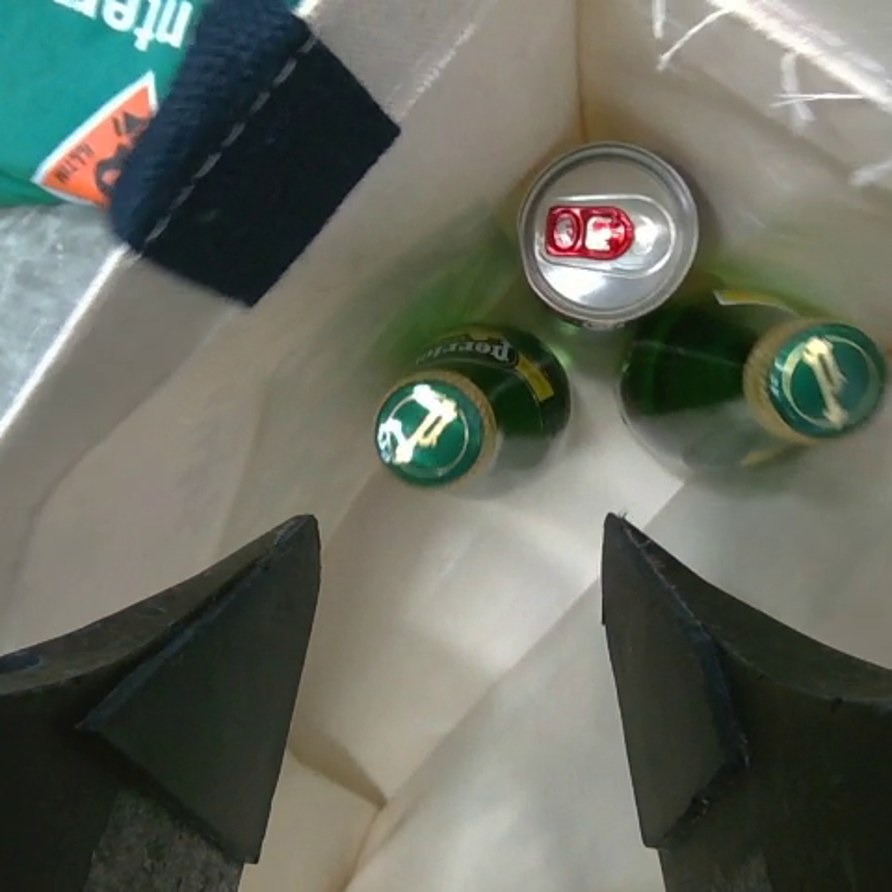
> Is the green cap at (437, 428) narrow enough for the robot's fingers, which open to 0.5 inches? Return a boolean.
False
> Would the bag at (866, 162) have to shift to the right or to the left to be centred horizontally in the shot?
Left
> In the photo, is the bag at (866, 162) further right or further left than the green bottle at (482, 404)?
Right
